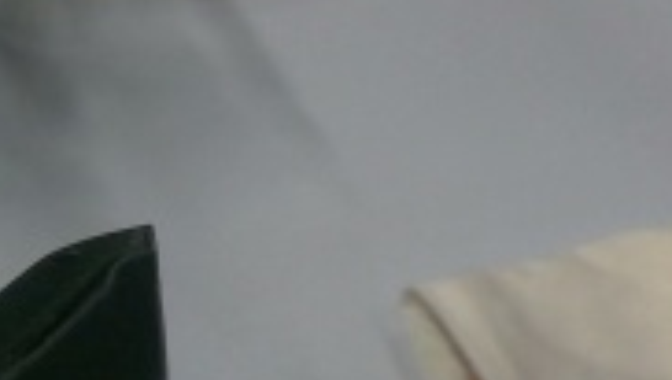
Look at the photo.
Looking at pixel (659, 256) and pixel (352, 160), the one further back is pixel (352, 160).
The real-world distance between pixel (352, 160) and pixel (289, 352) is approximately 10.8 centimeters.
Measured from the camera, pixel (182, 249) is 32.0 centimeters away.
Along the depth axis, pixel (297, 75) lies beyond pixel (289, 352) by 12.7 centimeters.
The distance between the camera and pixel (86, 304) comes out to 7.1 centimeters.
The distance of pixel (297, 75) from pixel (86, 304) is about 34.5 centimeters.
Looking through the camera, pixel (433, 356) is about 27.7 centimeters away.
